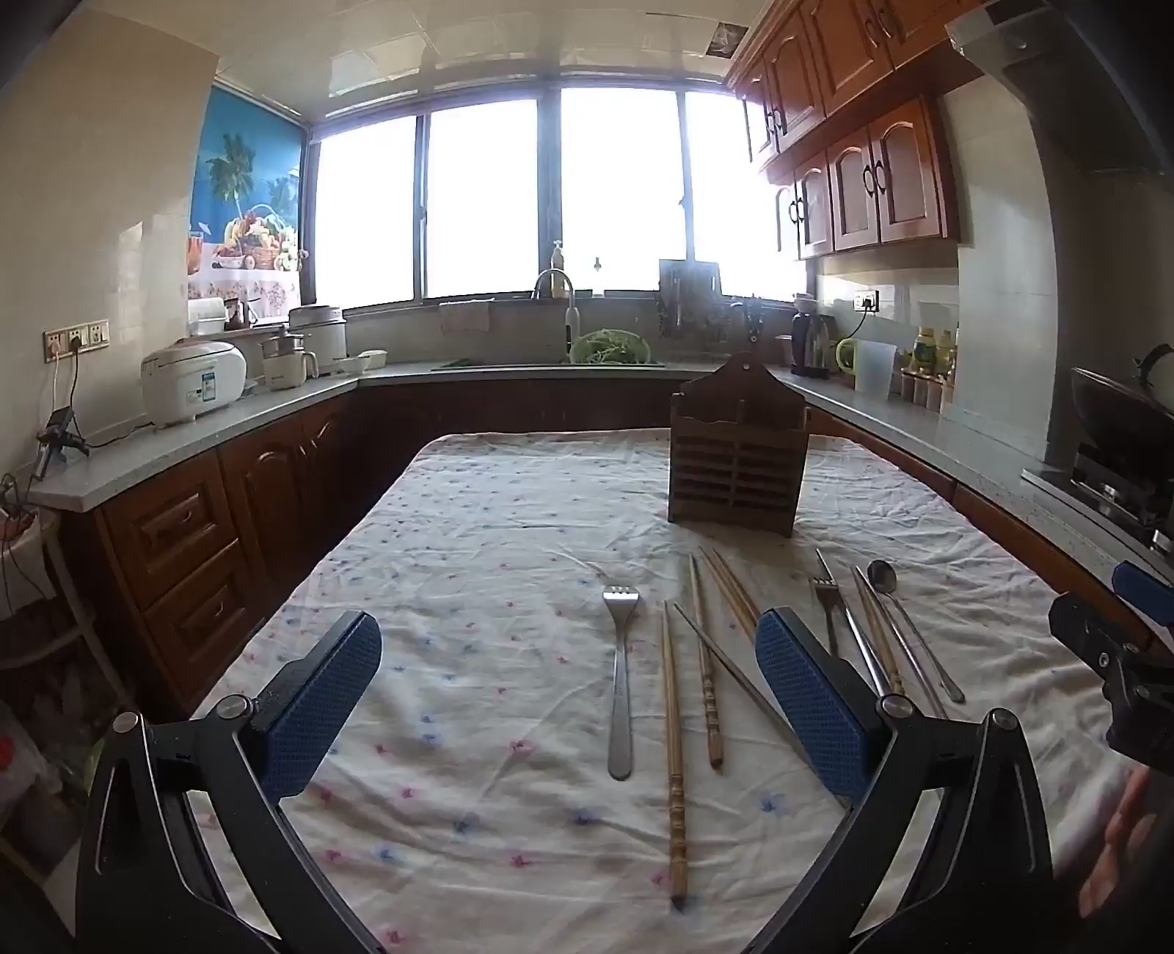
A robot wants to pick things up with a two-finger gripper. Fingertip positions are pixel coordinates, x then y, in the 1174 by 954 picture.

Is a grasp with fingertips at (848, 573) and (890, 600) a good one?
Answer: No

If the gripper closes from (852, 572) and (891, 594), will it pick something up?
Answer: No

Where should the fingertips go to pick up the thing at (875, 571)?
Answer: [[858, 567], [897, 588]]

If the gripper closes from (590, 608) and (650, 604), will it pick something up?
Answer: Yes

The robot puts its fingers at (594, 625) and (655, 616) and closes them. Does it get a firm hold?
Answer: No

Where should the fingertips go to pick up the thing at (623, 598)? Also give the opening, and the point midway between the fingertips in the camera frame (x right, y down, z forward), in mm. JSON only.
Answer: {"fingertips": [[580, 606], [658, 613]], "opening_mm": 61, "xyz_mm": [42, 99, 337]}

